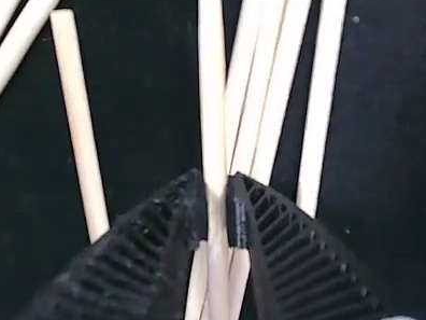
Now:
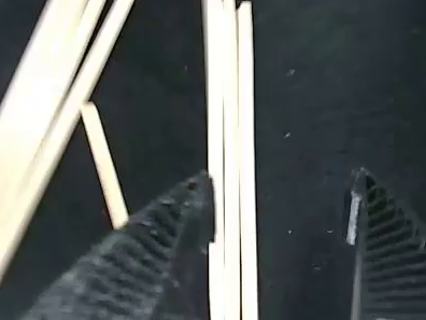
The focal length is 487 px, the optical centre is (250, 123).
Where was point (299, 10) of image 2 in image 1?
out of view
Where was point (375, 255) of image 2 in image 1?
on the gripper
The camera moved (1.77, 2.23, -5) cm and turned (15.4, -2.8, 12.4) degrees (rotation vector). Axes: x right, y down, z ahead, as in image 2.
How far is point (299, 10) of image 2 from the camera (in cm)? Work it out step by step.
Match in image 1: out of view, so can't triangulate
Estimated depth ≈ 18.7 cm
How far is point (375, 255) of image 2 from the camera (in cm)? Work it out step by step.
Match in image 1: it moves with the camera, so can't triangulate
Estimated depth ≈ 9.8 cm
